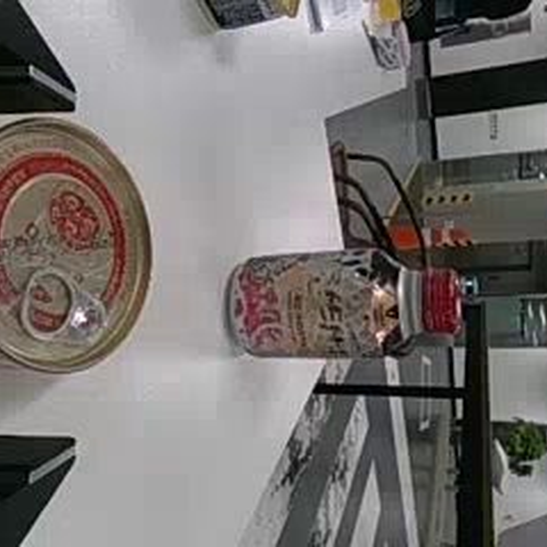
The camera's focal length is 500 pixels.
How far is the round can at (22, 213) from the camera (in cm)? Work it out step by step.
Real size ~ 6.7 cm
Edges: (22, 121), (22, 365)
Apparent size = 365 - 121 = 244 px
Depth = focal length * real size / apparent size = 500 * 6.7 / 244 = 13.7 cm
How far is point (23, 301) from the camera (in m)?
0.133
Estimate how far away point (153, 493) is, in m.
0.226
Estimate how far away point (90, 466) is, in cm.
19.0
